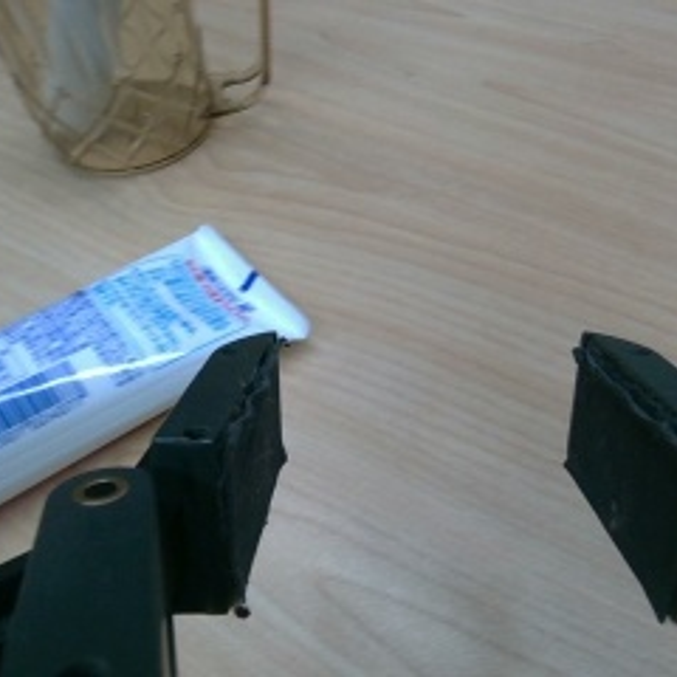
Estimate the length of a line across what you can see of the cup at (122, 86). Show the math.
Physical size ≈ 10.1 cm
Endpoints: (15, 86), (263, 86)
Size in the image = 263 - 15 = 248 px
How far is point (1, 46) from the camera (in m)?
0.22
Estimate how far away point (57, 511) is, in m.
0.06
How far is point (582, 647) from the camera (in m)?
0.14
